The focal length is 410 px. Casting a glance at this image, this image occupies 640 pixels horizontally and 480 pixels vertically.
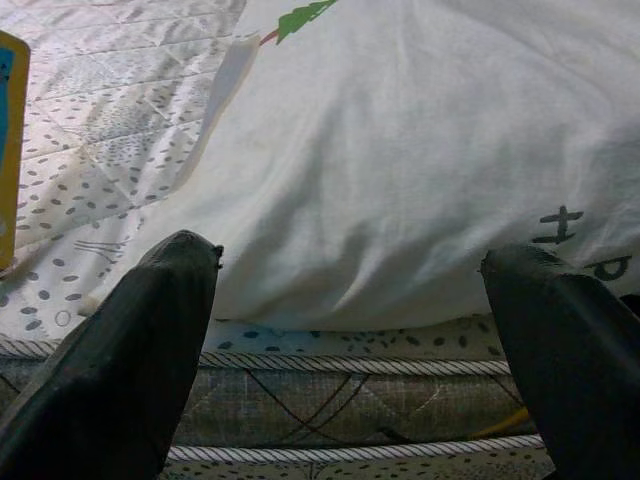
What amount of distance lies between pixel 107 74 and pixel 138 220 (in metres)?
0.269

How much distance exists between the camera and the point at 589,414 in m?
0.065

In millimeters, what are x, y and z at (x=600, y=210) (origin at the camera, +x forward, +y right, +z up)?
(185, 126, 12)

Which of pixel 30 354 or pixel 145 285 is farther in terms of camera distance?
pixel 30 354

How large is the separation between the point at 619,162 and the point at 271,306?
17.0cm

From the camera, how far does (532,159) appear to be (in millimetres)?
184

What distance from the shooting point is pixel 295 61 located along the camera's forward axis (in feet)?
0.798

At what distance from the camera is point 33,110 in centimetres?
40.3

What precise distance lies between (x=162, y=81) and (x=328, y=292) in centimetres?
41.2

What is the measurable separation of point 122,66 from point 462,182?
18.95 inches

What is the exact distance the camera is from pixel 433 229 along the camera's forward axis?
0.190 meters

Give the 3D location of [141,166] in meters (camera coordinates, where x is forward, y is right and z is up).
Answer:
(0.367, -0.161, 0.063)

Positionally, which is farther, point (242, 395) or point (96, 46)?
point (96, 46)

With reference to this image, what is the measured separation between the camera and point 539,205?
186 millimetres

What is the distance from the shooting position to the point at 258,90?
0.244 m

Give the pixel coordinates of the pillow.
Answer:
(420, 170)

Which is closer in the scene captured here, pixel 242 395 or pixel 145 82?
pixel 242 395

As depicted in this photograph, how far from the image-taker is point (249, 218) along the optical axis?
0.193m
